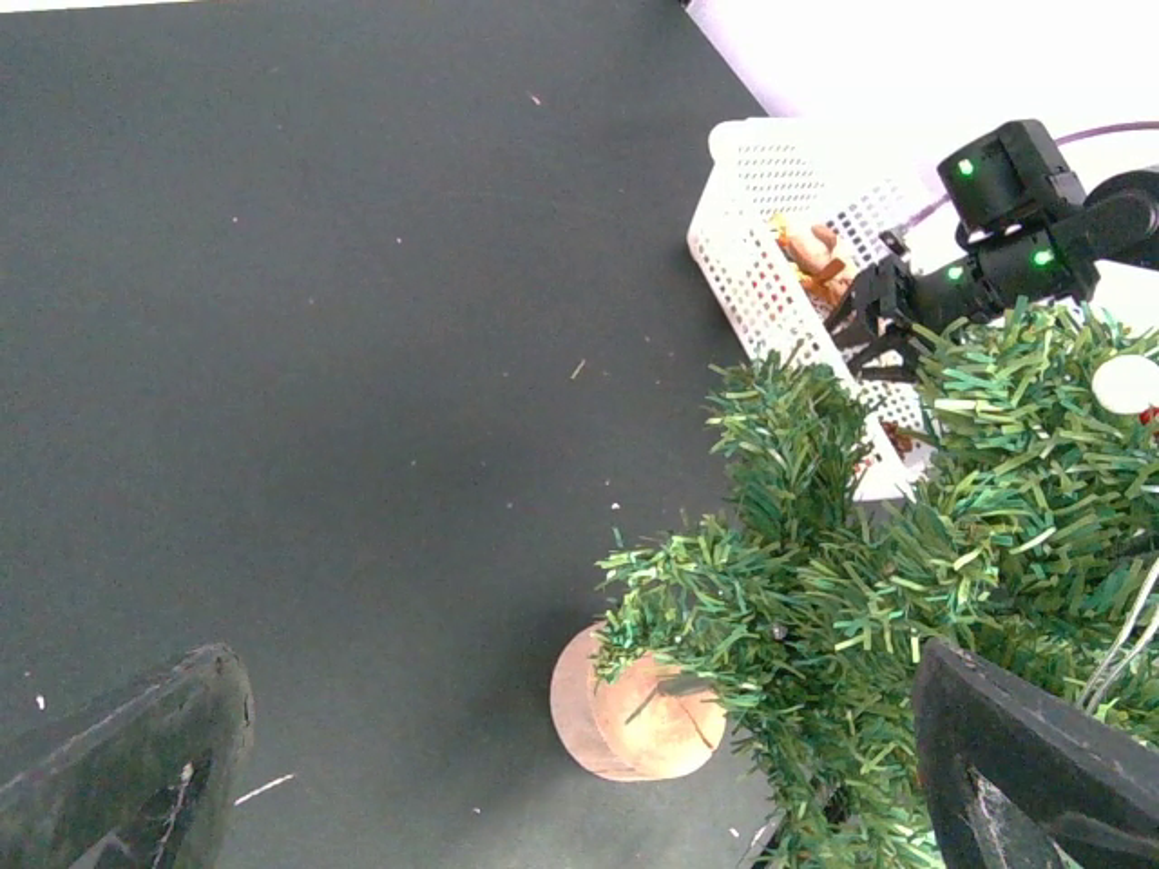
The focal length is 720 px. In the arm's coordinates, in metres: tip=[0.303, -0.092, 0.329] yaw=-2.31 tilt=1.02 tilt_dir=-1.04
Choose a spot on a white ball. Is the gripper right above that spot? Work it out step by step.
White ball: pixel (1125, 384)
Going straight down, the gripper lands at: (305, 790)
Error right in the picture ≈ 0.150 m
Error up in the picture ≈ 0.085 m
Picture right, in the arm's axes = (cos(yaw), sin(yaw)) = (cos(-2.31), sin(-2.31)) = (-0.674, -0.739)
Picture up, in the arm's axes = (-sin(yaw), cos(yaw)) = (0.739, -0.674)
Move = error right * picture right + error up * picture up = 0.150 * (-0.674, -0.739) + 0.085 * (0.739, -0.674) = (-0.038, -0.168) m
New position = tip + move = (0.303, -0.092) + (-0.038, -0.168) = (0.265, -0.260) m
Distance to move = sqrt((-0.038)^2 + (-0.168)^2) = 0.172 m
Lined up (within 0.02 m)? 0.172 >= 0.02, so no
